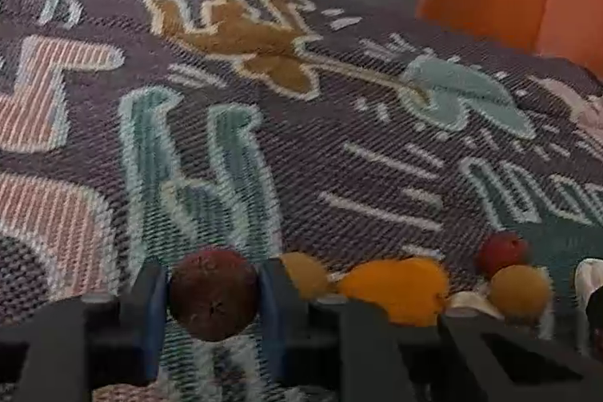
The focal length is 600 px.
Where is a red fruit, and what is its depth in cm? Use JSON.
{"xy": [505, 248], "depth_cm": 24.5}
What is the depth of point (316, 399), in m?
0.18
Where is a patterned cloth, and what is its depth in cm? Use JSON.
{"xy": [21, 122], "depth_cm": 26.3}
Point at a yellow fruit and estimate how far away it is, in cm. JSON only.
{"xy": [518, 288], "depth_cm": 22.1}
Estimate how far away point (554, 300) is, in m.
0.24
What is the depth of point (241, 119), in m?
0.30
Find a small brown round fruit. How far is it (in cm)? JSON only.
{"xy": [212, 291], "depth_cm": 13.3}
